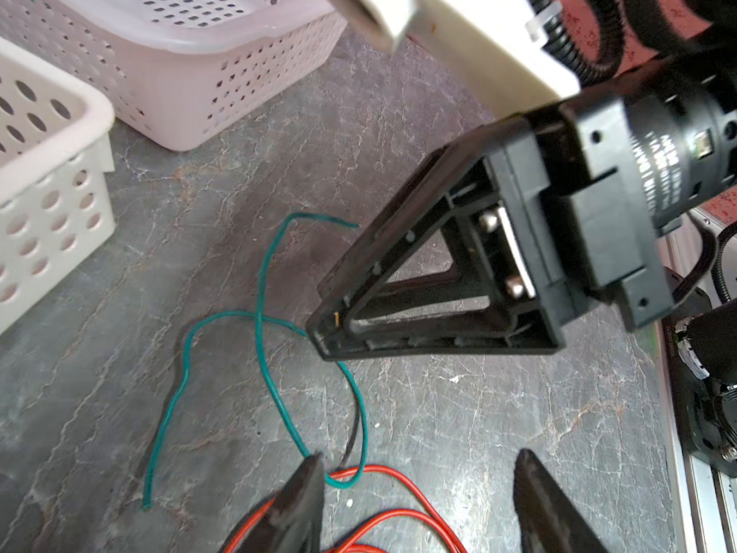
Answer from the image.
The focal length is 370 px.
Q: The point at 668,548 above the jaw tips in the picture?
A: no
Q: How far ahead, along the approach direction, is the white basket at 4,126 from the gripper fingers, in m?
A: ~0.122m
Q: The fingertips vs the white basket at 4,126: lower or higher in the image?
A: lower
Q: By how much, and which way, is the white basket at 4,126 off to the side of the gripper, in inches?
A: 7.9in to the left
